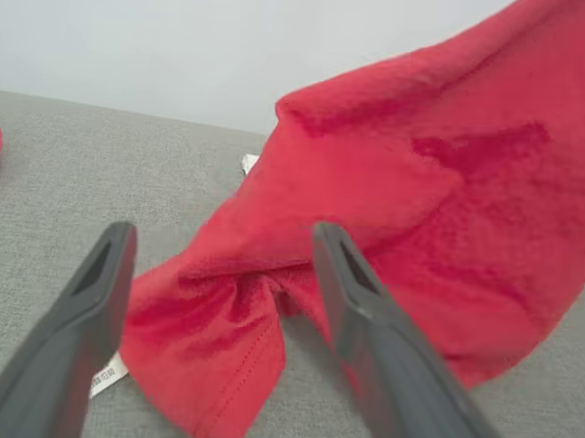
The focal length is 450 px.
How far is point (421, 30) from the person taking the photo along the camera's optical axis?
0.645m

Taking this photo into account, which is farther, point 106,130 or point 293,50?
point 293,50

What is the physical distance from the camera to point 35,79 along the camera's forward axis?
54.8 cm

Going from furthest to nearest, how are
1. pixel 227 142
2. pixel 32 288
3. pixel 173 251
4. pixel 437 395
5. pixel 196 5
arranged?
pixel 196 5, pixel 227 142, pixel 173 251, pixel 32 288, pixel 437 395

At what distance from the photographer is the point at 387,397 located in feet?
0.243

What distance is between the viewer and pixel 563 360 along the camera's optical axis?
0.974ft

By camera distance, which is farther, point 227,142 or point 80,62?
point 80,62

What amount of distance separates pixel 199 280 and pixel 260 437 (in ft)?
0.238

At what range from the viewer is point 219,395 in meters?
0.196

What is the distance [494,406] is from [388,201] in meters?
0.131

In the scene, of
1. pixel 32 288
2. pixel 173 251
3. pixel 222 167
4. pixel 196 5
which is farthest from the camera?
pixel 196 5

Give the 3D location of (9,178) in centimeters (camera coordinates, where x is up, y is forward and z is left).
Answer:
(2.7, 27.2, 19.1)

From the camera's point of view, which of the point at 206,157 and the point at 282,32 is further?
the point at 282,32

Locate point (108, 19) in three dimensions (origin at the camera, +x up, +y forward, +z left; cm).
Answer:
(26.1, 53.2, 23.6)

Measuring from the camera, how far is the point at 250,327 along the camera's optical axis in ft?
0.716

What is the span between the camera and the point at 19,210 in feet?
0.821

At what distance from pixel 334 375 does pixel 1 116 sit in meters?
0.340

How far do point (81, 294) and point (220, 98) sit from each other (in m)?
0.585

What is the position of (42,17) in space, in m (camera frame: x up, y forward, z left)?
(0.261, 0.510, 0.319)

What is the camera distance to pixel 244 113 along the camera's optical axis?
649mm

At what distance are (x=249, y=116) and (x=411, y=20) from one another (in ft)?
0.847

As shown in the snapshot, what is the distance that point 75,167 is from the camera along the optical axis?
30.5cm

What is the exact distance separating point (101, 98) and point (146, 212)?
15.11 inches
